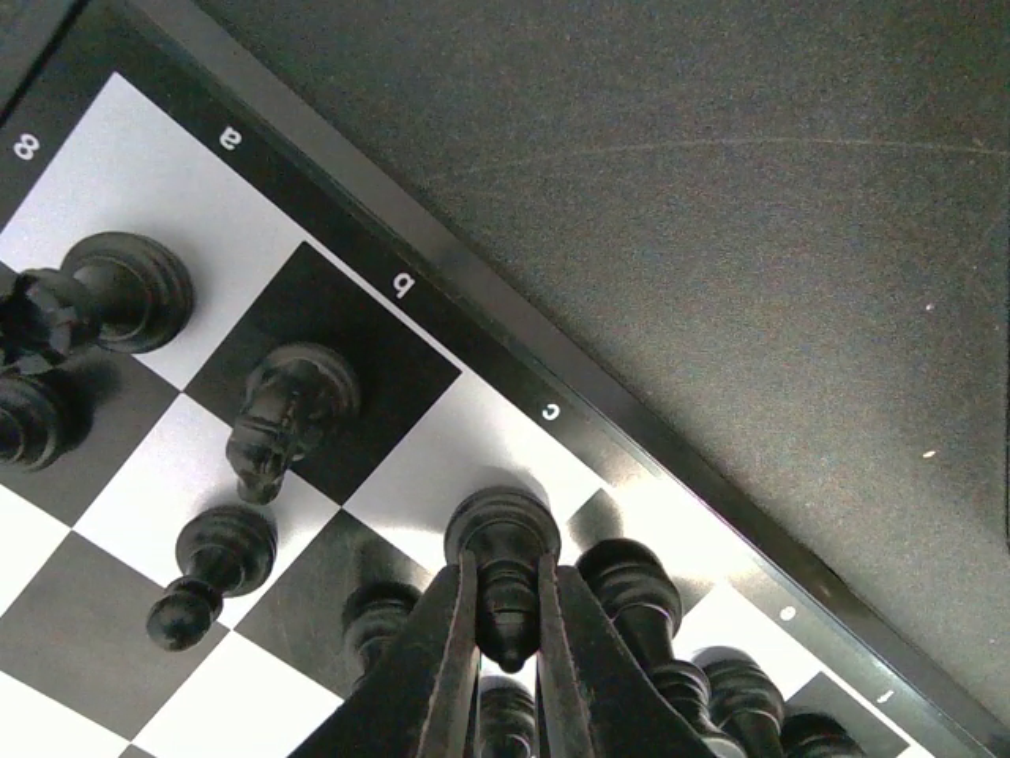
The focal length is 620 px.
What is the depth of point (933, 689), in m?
0.128
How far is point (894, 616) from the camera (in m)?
0.141
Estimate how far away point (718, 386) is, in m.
0.121
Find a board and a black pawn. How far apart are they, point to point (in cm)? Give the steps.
Board: pixel (123, 141), depth ≈ 8.6 cm
Black pawn: pixel (226, 548), depth ≈ 9.7 cm
Offset in the image plane ≈ 6.1 cm
Depth offset = 9.7 - 8.6 = 1.1 cm
Straight-line distance = √(offset in the image plane² + depth offset²) = √(6.1² + 1.1²) = 6.2 cm
